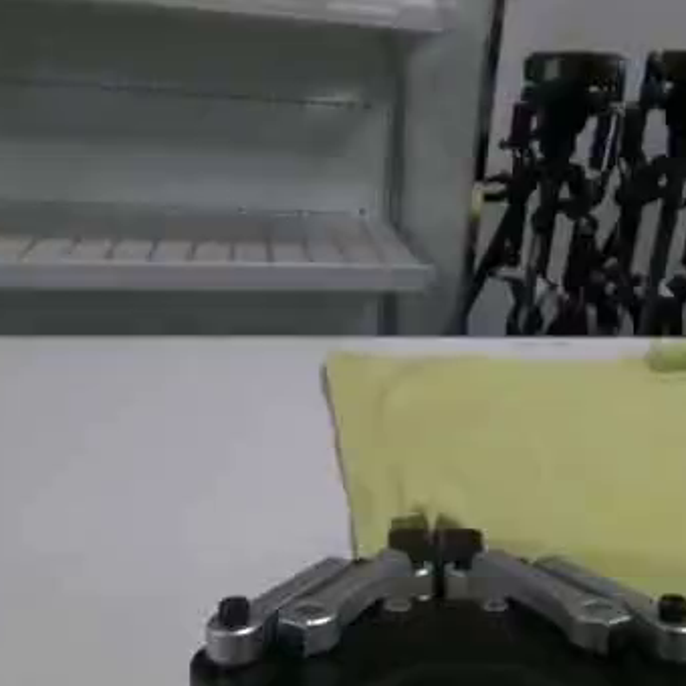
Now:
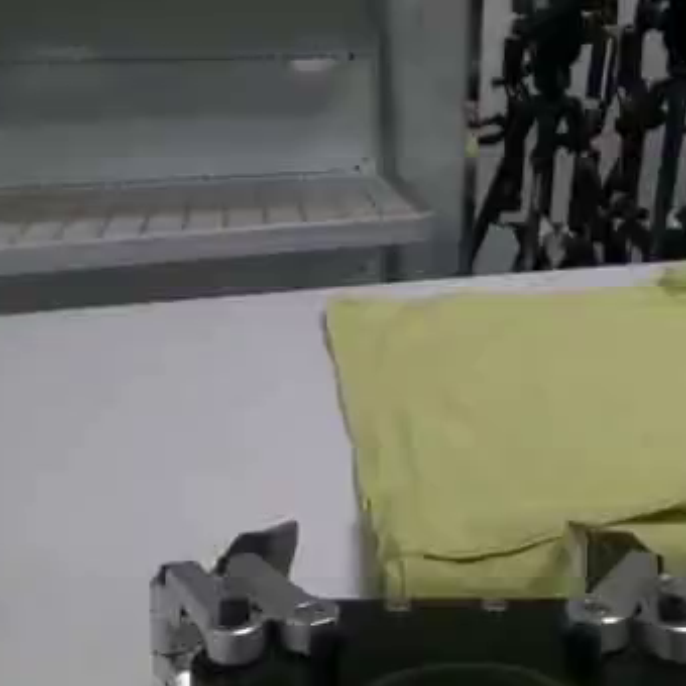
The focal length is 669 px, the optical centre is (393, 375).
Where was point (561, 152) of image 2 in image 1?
[561, 216]
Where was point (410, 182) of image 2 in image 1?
[414, 232]
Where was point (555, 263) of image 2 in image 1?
[548, 321]
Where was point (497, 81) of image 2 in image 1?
[504, 143]
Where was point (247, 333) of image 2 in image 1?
[249, 376]
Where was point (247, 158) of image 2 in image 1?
[257, 193]
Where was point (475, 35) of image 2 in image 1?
[488, 96]
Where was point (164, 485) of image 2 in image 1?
[163, 523]
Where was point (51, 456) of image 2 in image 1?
[55, 486]
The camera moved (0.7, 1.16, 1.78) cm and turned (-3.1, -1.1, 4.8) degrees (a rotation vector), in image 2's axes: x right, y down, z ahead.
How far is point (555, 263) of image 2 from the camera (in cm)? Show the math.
Match in image 1: (548, 321)
Lens distortion: small
Without the rotation = (548, 321) rotated by (3.1, 1.1, -4.8) degrees = (556, 271)
Disparity in y = 271 − 263 = 8 px, too small to triangulate
Depth by eye ≈ 112.4 cm
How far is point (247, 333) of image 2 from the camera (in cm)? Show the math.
Match in image 1: (249, 376)
Lens distortion: small
Without the rotation = (249, 376) rotated by (3.1, 1.1, -4.8) degrees = (261, 351)
Disparity in y = 351 − 333 = 18 px
Pixels from centre = 351 − 375 = -24 px
Depth = (focal length × move down − pixels from centre × move ahead) / disparity = (669 × 1.16 − (-24) × 1.78) / 18 = (776.04 − (-42.72)) / 18 = 818.76 / 18 = 45.5 cm
